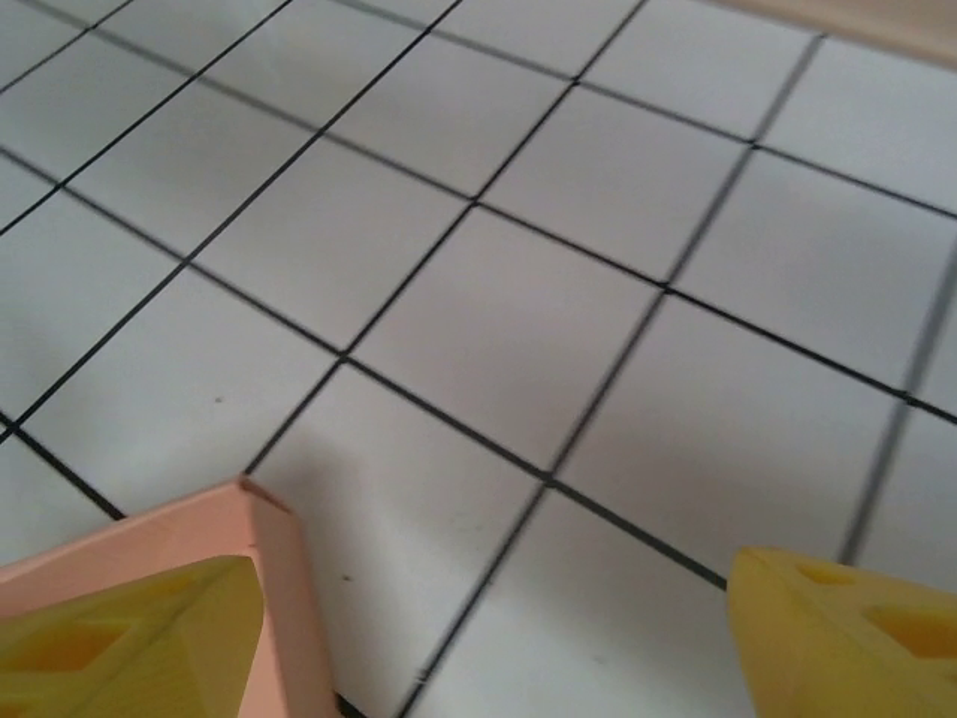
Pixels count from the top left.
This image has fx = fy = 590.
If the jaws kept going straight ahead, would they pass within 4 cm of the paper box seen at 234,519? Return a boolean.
false

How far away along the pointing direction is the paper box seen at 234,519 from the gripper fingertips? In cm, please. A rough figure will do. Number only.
8

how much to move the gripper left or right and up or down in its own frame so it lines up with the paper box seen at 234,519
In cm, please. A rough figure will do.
left 8, then down 5

